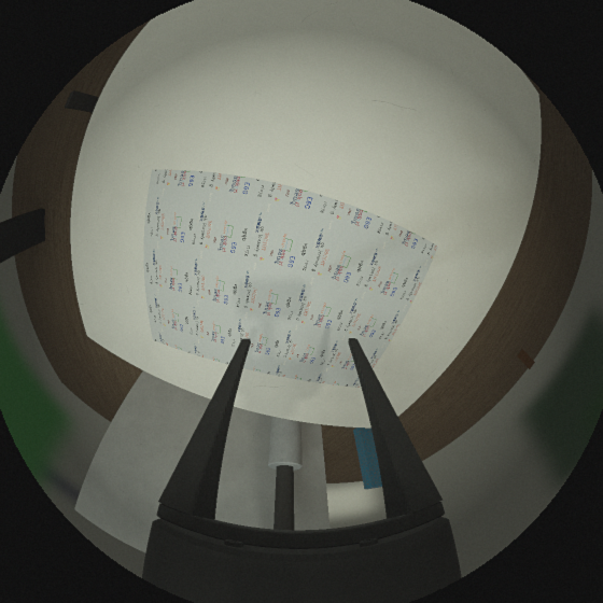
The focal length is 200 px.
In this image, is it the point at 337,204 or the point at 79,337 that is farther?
the point at 79,337

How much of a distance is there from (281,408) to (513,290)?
6.533ft

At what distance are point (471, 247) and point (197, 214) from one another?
0.289m

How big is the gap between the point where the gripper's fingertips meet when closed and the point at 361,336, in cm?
10.7

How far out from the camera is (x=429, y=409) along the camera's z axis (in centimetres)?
166.3

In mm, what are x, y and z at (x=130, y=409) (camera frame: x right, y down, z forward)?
(-500, 317, 367)

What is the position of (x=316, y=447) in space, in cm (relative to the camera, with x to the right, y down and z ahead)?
(4.7, 47.6, 52.7)

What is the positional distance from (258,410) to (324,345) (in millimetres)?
170

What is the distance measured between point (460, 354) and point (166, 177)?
1958 millimetres

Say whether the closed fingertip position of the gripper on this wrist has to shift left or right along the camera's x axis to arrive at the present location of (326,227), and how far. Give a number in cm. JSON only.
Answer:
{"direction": "right", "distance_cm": 2.3}

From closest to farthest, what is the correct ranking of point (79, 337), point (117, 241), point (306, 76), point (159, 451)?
1. point (306, 76)
2. point (117, 241)
3. point (159, 451)
4. point (79, 337)

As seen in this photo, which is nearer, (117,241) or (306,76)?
(306,76)

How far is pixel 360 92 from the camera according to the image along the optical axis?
0.324 feet

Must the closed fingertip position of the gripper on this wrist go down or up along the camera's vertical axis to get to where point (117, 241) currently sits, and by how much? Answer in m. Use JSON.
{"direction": "up", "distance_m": 0.096}

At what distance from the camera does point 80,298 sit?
0.182m

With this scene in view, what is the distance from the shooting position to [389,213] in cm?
15.4

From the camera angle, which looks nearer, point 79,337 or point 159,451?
point 159,451

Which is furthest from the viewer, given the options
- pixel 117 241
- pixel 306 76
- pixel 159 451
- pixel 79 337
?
pixel 79 337

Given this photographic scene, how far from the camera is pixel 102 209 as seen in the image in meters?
0.131

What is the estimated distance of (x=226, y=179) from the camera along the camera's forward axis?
0.138 metres

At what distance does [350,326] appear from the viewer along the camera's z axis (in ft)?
0.680

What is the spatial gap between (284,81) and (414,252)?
20.3 cm

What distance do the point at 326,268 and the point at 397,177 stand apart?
10.9 centimetres

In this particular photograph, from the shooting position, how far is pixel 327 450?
1.975 metres

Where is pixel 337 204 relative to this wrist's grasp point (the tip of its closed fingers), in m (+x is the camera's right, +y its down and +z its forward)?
(0.031, -0.108, 0.019)

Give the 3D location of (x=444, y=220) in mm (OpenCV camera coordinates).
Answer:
(144, -82, 153)

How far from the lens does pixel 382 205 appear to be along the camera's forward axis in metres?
0.150
